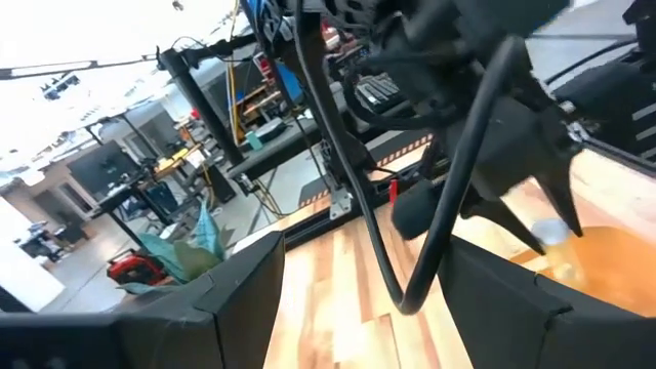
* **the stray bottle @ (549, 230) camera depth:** 261 mm
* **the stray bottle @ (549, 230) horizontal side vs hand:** right
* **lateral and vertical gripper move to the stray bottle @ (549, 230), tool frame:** right: 163 mm / down: 65 mm
